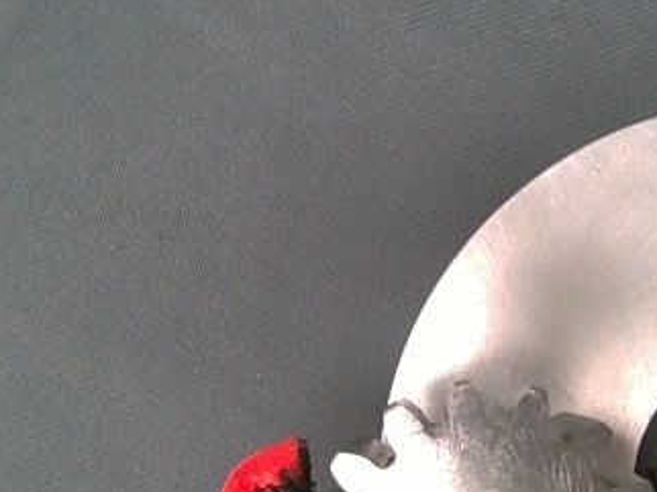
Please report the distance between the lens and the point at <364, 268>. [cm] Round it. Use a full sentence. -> The camera is separated from the point at <364, 268> by 14 cm.
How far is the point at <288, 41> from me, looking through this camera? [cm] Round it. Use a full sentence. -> From the viewpoint of this photo, the point at <288, 41> is 15 cm away.
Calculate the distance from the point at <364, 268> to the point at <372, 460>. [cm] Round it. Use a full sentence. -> The actual distance between the point at <364, 268> and the point at <372, 460> is close to 6 cm.
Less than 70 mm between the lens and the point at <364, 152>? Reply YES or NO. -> NO
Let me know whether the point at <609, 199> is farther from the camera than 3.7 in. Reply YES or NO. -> YES
